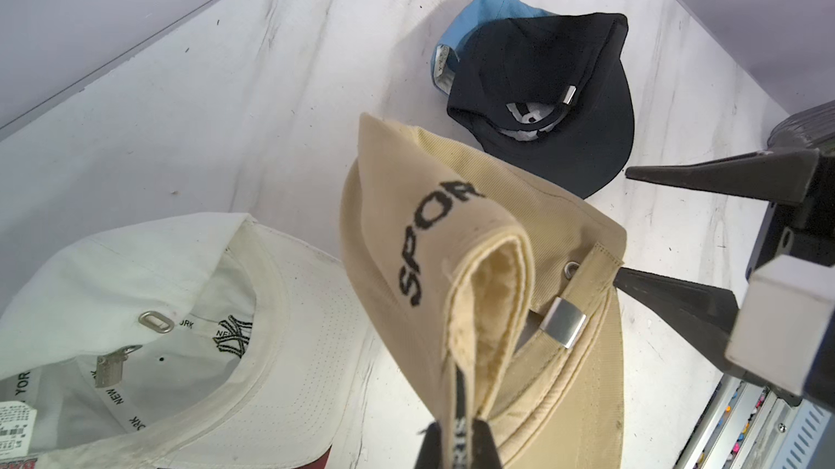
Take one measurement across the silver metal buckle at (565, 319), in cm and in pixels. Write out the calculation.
True size ≈ 2.1 cm
Opposite edges: (554, 340), (574, 305)
Size in pixels = √((574 − 554)² + (340 − 305)²) = 40 px
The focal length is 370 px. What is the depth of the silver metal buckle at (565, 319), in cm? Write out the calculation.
Depth = focal length × true size ÷ size in pixels = 370 × 2.1 ÷ 40 = 19.4 cm
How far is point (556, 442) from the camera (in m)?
0.193
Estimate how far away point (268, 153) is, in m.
0.391
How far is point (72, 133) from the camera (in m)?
0.356
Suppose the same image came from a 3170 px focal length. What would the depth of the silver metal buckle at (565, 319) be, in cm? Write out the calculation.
Depth = focal length × true size ÷ size in pixels = 3170 × 2.1 ÷ 40 = 166.4 cm
